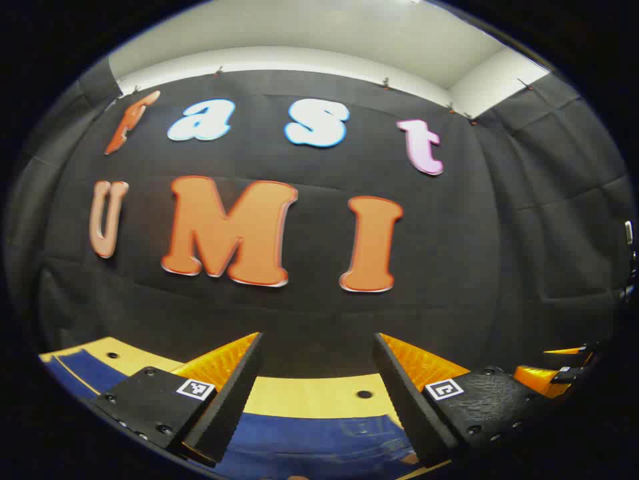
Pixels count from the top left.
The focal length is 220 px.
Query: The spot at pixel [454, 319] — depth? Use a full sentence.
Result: In this image, the depth of the spot at pixel [454, 319] is roughly 62.6 cm.
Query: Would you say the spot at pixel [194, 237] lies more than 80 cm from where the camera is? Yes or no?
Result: No
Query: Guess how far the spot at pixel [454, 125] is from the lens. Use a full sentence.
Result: Looking through the camera, the spot at pixel [454, 125] is about 71.6 cm away.
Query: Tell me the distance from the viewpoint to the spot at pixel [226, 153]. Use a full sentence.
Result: The distance between the lens and the spot at pixel [226, 153] is 57.3 cm.
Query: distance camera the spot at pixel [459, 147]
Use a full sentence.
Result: The spot at pixel [459, 147] lies at roughly 70.5 cm from the camera.
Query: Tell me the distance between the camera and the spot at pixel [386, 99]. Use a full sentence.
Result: The distance between the lens and the spot at pixel [386, 99] is 66.8 cm.
